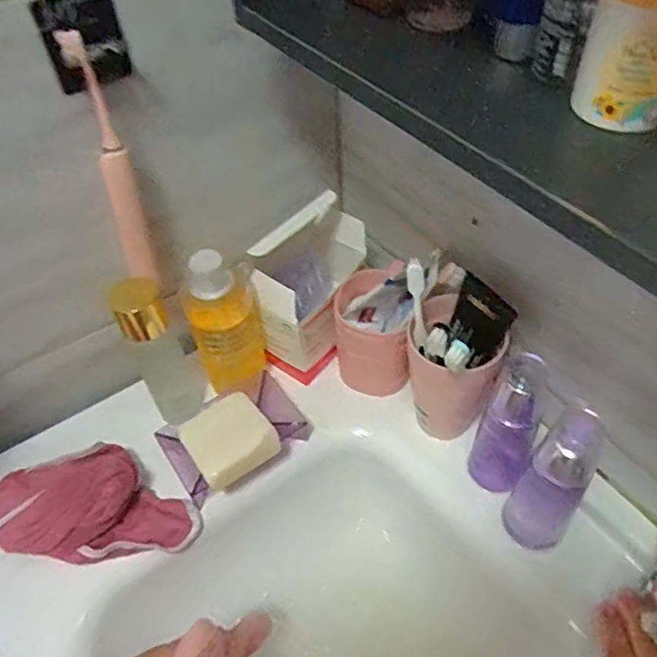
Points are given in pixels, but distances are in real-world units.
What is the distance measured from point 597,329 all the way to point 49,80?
1.490 ft

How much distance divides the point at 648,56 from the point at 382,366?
1.214ft

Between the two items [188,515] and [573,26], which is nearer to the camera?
[573,26]

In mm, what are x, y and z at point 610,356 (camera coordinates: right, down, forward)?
(219, 22, 457)

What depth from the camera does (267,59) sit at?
1.711 feet

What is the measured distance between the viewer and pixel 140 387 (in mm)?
627

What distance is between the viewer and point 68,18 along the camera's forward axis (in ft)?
1.342

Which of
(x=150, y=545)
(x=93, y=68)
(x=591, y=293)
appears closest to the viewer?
(x=93, y=68)

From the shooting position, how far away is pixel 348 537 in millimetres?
582

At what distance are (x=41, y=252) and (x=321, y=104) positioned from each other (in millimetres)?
297

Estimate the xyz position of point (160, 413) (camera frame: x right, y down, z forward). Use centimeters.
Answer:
(-18.1, 9.1, 63.3)

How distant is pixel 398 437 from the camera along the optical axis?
0.593 m

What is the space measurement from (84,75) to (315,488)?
407mm

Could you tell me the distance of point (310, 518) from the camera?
1.896 feet

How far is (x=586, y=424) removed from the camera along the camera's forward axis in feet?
1.326

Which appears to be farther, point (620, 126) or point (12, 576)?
point (12, 576)

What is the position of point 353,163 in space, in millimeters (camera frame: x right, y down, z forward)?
(26, -176, 626)

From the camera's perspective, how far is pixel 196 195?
0.563m

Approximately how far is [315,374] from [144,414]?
18.6 cm

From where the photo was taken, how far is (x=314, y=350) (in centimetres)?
59.5

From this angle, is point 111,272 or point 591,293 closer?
point 591,293

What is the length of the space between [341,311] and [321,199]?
0.107 m

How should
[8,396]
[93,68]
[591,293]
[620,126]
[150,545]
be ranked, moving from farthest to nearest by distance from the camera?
[8,396]
[150,545]
[591,293]
[93,68]
[620,126]
